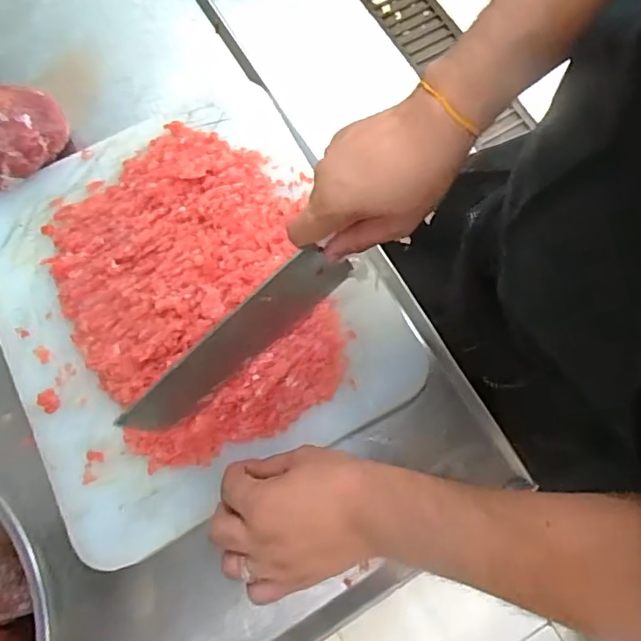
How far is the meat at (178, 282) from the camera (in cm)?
52.0
